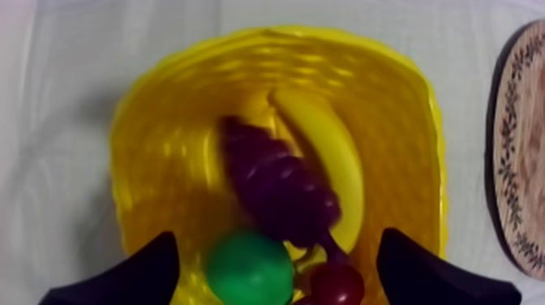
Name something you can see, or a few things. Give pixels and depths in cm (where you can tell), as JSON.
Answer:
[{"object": "banana", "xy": [324, 150], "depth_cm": 24.0}, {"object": "small red fruit", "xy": [336, 283]}, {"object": "basket", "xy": [405, 80], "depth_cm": 17.8}, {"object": "green fruit", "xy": [250, 267], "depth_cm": 21.9}]

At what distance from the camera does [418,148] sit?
0.186 m

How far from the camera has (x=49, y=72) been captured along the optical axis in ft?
0.970

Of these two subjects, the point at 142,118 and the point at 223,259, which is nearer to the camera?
the point at 142,118

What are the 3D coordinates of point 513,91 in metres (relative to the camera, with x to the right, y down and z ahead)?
(0.253, -0.067, 0.252)

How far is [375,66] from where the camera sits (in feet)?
0.605

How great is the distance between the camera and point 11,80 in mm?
296

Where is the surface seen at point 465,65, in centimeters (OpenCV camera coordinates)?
(19.4, -9.0, 26.2)

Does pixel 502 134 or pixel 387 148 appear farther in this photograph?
pixel 502 134

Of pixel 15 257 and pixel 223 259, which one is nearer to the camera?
pixel 223 259

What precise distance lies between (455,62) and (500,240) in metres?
0.195

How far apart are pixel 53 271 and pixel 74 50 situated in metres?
0.271

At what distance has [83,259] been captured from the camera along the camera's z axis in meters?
0.301

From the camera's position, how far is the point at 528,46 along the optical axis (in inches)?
9.72

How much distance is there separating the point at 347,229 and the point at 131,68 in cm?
25.4

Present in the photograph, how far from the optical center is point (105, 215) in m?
0.296

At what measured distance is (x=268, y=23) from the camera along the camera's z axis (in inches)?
10.75

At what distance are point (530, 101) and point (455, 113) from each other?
0.106 meters
